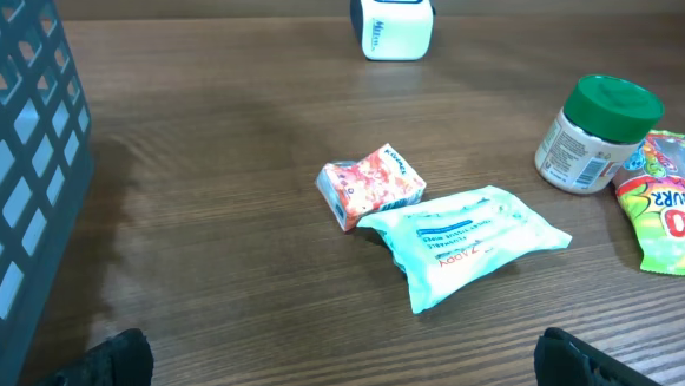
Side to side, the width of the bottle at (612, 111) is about 2.6 inches.
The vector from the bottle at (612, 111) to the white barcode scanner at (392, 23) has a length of 10.6 inches.
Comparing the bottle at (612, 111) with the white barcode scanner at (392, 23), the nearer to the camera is the bottle.
